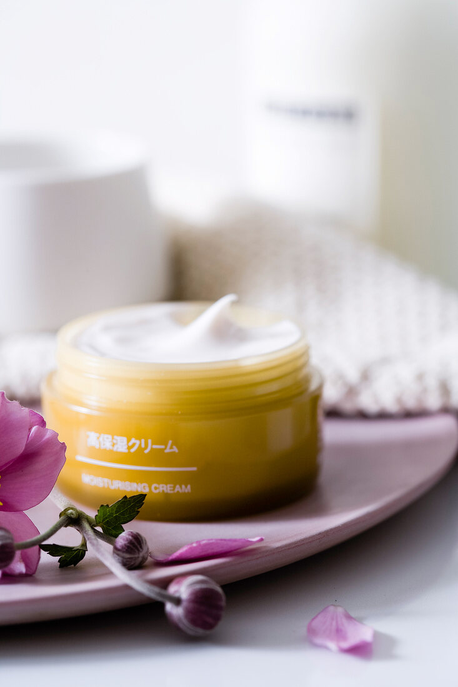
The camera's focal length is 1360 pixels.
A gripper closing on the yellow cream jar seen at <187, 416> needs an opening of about 6 centimetres.
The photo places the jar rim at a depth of 32 centimetres.
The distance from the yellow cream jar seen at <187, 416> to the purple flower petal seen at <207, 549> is 4 centimetres.
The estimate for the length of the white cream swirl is 5 centimetres.
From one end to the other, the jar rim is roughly 6 centimetres.
